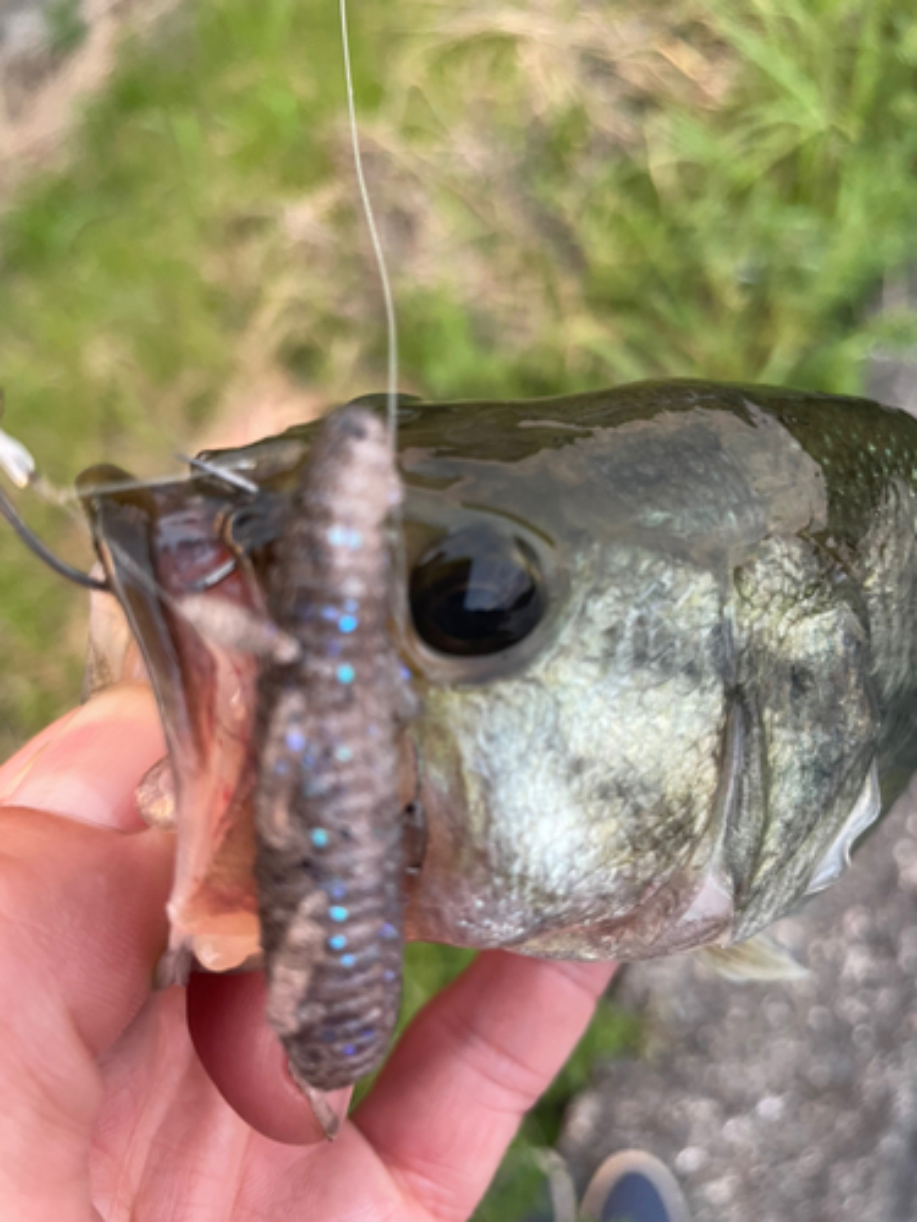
From the camera's point of view, which is nearer: the spot at pixel x=781, y=585 or the spot at pixel x=328, y=455?
the spot at pixel x=328, y=455
From this vantage point, how far off is the soft plastic worm lure at pixel x=333, y=766? (in metres) Roughly is fine.
around 0.12m
Checking: how far is the soft plastic worm lure at pixel x=333, y=766 from the spot at pixel x=328, y=455? (in metres) Roughly is fine.
around 0.03m
Estimate how far from the lens the spot at pixel x=226, y=595 is. (in metres) Roughly is fine.
around 0.12m
Depth reading at the spot at pixel x=570, y=873? (in metres) Roughly is fine.
around 0.13m
